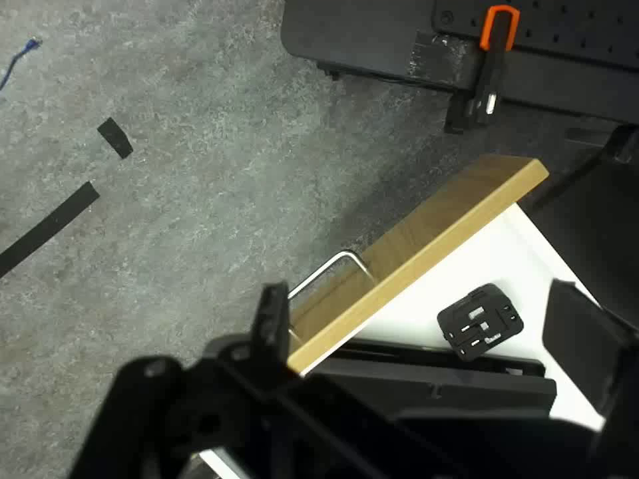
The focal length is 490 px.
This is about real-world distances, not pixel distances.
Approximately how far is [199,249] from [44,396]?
66.0 cm

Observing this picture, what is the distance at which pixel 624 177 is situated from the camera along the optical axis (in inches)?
39.34

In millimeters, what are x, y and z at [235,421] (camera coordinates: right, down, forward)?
(-20, 43, 115)

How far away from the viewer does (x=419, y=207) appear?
1.722 ft

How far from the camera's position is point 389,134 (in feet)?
4.003

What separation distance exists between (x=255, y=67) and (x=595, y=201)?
2.750ft

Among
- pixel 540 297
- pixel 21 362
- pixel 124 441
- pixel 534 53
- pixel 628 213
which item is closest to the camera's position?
pixel 124 441

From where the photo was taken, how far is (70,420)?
1444mm

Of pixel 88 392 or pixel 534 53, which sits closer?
pixel 534 53

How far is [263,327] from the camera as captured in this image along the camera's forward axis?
13.0cm

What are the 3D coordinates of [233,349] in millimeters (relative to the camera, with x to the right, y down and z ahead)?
(-20, 26, 116)

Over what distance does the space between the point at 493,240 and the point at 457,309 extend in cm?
8.2

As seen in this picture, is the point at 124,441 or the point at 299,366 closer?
the point at 124,441

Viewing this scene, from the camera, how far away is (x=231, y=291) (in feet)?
4.366

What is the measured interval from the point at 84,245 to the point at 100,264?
6.7cm

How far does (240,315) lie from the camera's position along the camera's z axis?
1.341 metres

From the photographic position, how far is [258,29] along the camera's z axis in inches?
47.14

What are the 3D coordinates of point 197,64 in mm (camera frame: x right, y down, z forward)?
(-306, -438, 1226)

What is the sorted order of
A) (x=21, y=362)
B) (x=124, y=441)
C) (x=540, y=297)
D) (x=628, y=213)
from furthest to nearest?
1. (x=21, y=362)
2. (x=628, y=213)
3. (x=540, y=297)
4. (x=124, y=441)

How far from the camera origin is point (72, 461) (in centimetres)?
147.1

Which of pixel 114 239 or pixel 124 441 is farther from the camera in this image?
pixel 114 239

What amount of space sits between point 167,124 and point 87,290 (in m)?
0.517

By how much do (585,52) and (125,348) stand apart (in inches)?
52.18
